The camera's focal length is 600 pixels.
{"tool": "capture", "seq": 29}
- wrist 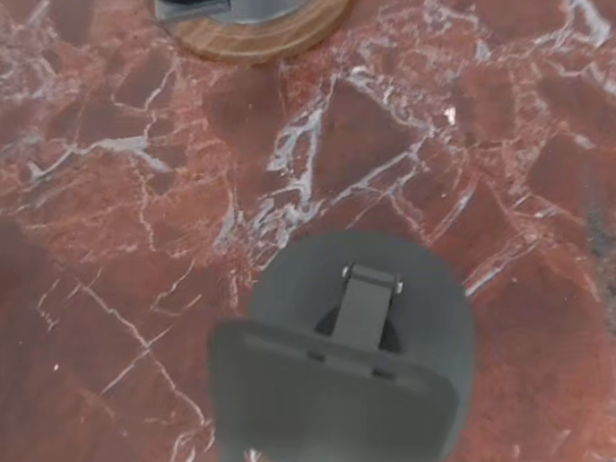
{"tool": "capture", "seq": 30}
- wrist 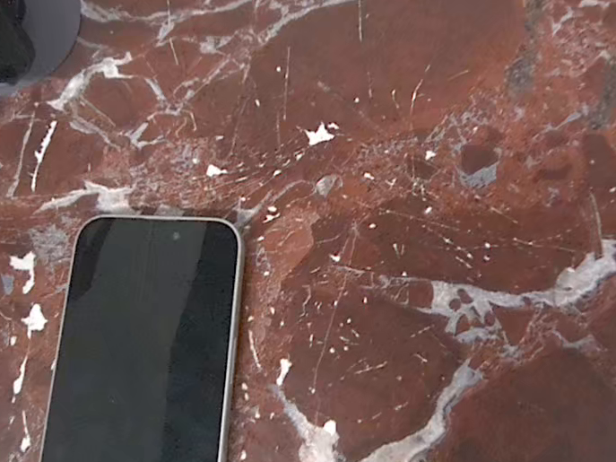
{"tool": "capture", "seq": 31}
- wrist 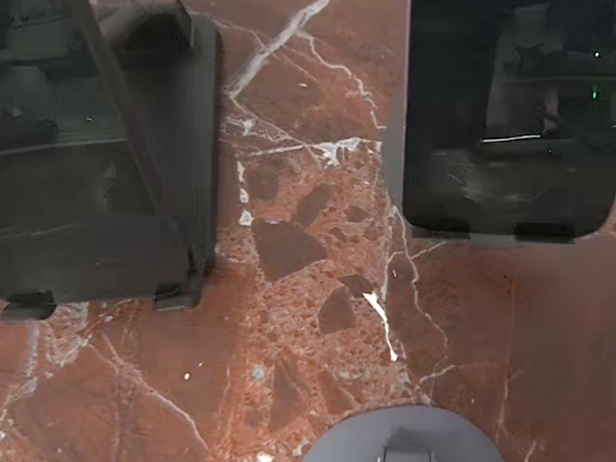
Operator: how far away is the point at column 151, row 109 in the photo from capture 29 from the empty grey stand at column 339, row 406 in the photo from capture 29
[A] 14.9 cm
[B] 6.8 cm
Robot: A
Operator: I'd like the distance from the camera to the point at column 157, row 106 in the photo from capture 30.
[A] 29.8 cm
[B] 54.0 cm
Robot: A
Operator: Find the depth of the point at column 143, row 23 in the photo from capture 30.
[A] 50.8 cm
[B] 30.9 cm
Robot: B
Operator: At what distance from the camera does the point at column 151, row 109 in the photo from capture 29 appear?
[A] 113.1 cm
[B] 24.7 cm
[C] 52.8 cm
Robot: B
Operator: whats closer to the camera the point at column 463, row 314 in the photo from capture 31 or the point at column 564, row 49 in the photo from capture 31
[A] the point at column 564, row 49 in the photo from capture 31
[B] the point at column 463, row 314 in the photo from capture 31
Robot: A
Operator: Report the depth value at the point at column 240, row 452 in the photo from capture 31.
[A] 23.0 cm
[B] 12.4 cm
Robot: A
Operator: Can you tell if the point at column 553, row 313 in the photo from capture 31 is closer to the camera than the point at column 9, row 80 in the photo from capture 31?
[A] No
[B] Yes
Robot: A
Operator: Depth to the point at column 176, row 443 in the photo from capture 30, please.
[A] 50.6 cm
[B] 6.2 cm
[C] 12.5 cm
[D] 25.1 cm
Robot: D
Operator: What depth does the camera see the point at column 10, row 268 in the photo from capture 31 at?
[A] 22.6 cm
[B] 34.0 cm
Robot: A
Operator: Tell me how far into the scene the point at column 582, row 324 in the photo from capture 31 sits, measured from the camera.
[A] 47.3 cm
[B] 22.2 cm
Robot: B
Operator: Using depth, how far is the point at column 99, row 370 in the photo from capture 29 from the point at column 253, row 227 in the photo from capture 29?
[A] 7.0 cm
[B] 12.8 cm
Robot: A
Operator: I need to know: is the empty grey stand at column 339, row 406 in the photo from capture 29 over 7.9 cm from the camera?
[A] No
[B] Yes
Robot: B
